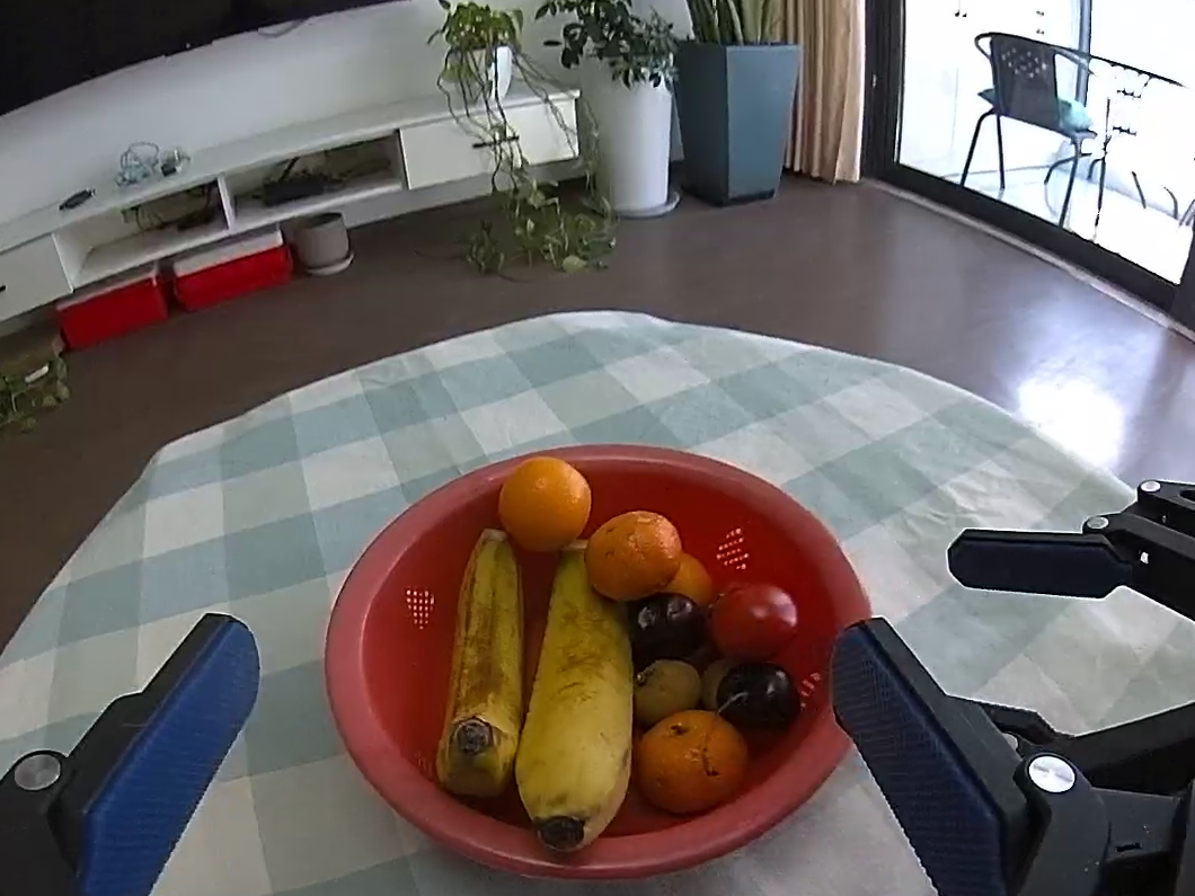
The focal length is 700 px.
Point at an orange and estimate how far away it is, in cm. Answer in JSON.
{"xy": [546, 504], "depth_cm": 27.7}
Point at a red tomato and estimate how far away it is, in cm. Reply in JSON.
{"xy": [754, 619], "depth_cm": 22.5}
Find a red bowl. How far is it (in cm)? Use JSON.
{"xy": [386, 673], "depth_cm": 24.0}
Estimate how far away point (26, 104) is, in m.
1.429
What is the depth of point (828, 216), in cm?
207.3
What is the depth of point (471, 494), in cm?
29.9
